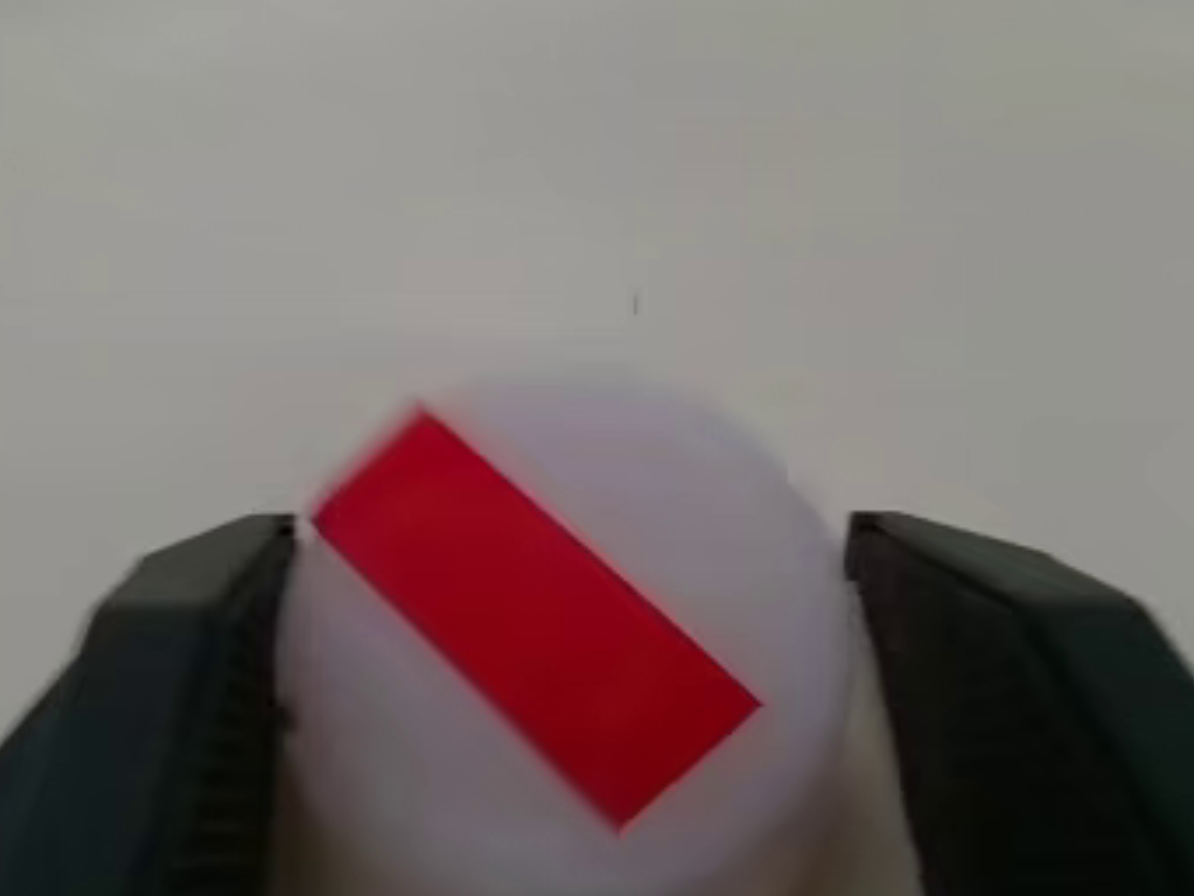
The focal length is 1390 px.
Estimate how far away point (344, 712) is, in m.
0.087
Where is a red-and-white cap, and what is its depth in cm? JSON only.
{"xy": [554, 673], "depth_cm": 8.5}
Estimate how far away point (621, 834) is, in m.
0.083
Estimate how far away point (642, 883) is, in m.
0.083
